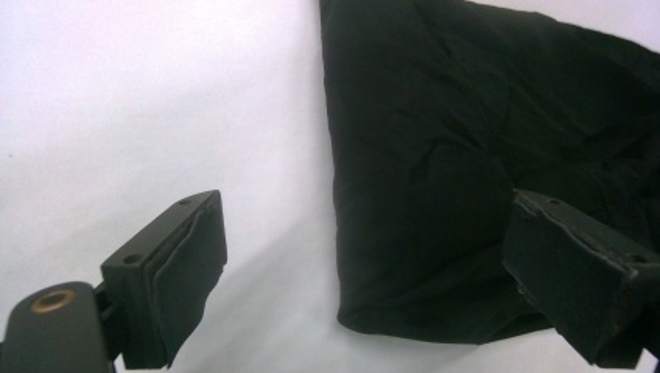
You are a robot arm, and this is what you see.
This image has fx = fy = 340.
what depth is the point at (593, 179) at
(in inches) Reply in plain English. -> Estimated at 7 inches.
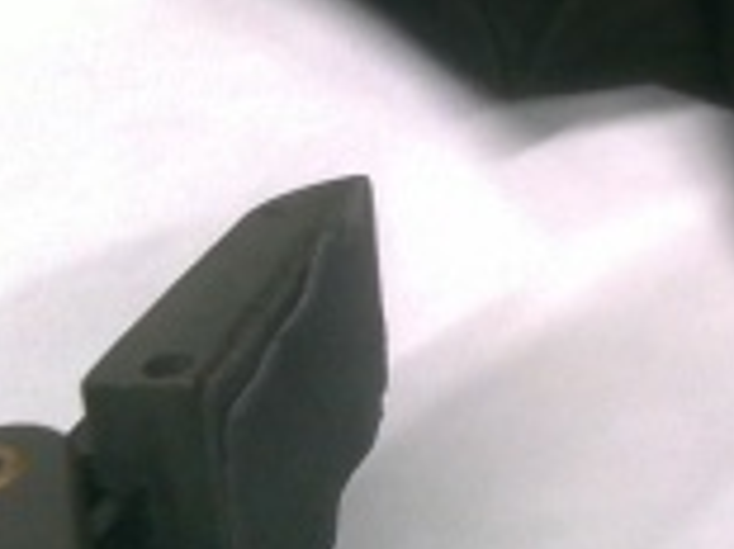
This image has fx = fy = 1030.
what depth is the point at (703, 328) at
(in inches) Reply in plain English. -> Estimated at 5 inches.
